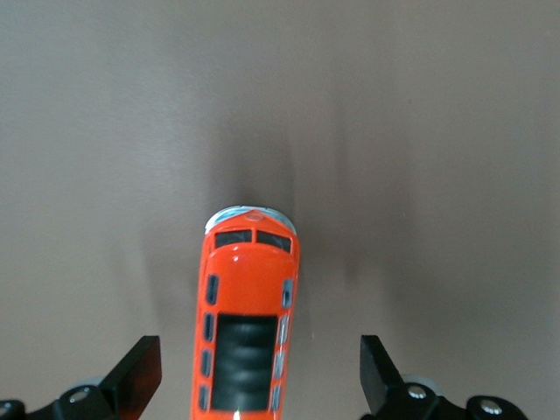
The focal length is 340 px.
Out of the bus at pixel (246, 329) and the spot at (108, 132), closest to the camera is the bus at pixel (246, 329).
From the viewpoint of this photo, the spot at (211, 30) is 18.7 cm away.
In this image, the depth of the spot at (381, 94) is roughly 20.3 cm.
